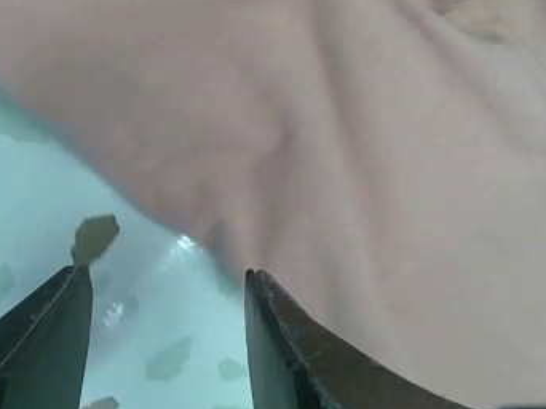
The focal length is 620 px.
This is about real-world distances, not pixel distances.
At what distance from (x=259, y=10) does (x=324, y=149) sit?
47 mm

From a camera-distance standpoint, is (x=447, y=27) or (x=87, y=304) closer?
(x=87, y=304)

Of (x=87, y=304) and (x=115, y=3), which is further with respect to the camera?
(x=115, y=3)

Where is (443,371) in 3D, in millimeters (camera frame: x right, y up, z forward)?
(61, -60, 235)

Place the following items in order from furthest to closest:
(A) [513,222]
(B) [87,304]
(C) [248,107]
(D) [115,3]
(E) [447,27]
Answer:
(A) [513,222] → (E) [447,27] → (C) [248,107] → (D) [115,3] → (B) [87,304]

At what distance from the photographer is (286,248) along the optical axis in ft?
0.64

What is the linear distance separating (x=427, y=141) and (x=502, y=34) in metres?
0.05

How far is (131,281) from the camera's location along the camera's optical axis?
178 millimetres

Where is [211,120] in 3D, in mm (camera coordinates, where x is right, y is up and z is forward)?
(-18, 25, 181)

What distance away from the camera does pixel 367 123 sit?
0.20 meters

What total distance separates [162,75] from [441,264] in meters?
0.12

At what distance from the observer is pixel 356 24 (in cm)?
19.5

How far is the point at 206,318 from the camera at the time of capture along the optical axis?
190 millimetres

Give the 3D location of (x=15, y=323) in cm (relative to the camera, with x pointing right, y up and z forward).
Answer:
(-4.3, -2.0, 10.1)

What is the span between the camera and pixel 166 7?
0.17m

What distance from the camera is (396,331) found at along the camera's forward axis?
0.22 m

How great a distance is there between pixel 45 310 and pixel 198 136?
0.277 ft

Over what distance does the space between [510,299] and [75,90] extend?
174mm

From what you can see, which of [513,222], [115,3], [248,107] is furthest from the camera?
[513,222]

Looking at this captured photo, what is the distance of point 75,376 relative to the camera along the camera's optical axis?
0.406 ft

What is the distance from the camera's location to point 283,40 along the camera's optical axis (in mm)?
188

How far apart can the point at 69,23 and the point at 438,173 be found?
0.429ft

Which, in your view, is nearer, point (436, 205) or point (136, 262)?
point (136, 262)
